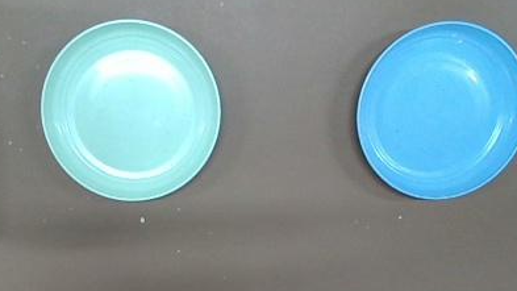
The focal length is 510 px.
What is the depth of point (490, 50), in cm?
56.2
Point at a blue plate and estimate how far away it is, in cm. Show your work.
Pixel: (445, 102)
Edge pixels: (379, 175), (508, 46)
Size in pixels = sqrt((508 - 379)^2 + (175 - 46)^2) = 182 px
Physical size ≈ 19.5 cm
Depth = focal length * physical size / size in pixels = 510 * 19.5 / 182 = 54.6 cm
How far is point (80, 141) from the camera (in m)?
0.58
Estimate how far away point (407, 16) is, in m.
0.57
